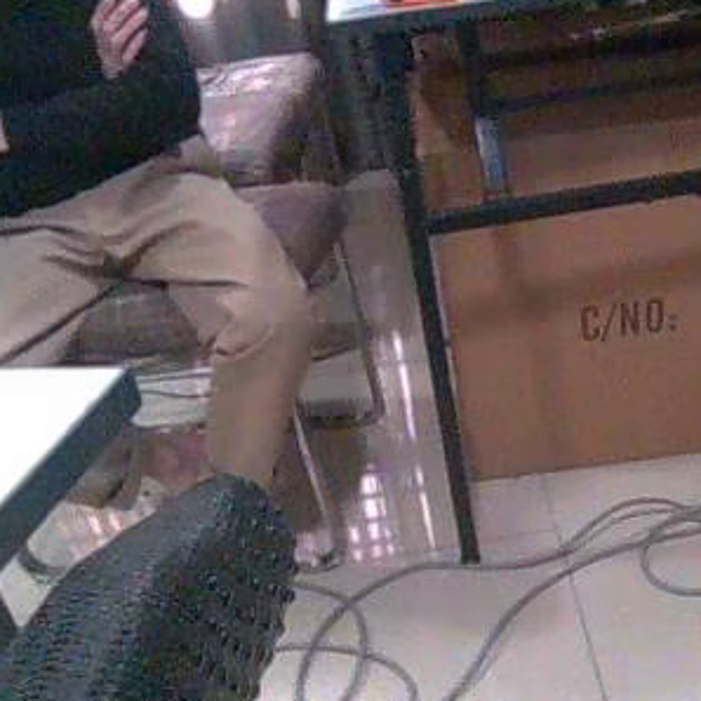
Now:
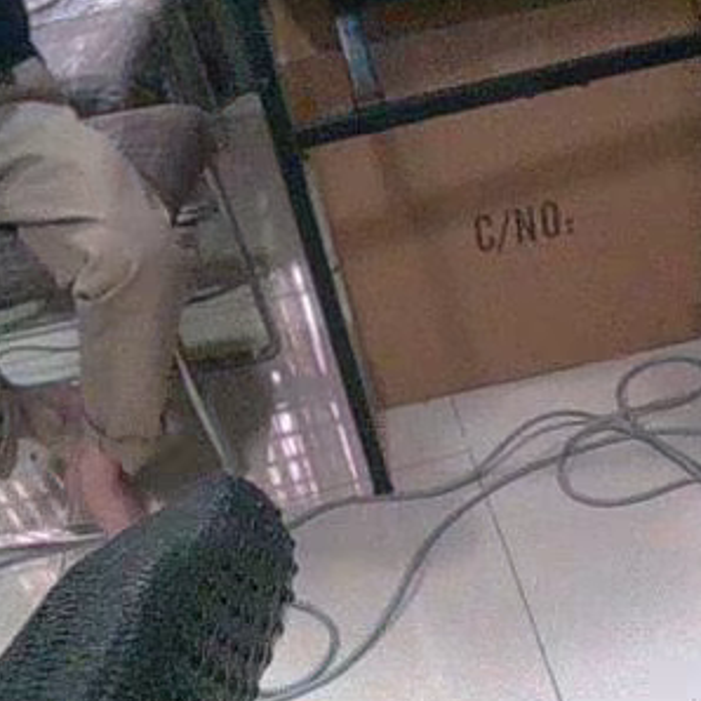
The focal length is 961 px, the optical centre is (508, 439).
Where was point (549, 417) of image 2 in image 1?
[636, 503]
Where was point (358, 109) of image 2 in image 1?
[487, 202]
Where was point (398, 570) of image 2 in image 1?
[480, 636]
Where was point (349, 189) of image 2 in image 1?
[469, 273]
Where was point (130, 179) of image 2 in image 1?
[274, 250]
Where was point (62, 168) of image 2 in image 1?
[215, 235]
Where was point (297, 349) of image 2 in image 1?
[391, 415]
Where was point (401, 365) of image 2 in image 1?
[499, 440]
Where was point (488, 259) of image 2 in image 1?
[591, 348]
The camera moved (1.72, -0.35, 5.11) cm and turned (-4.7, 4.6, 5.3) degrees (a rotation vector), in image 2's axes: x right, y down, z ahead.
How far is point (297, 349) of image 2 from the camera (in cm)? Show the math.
Match in image 1: (391, 415)
Lens distortion: small
Without the rotation = (391, 415) rotated by (4.7, -4.6, -5.3) degrees = (306, 350)
Disparity in x = 306 - 297 = 9 px, too small to triangulate
Estimated depth: about 151.9 cm
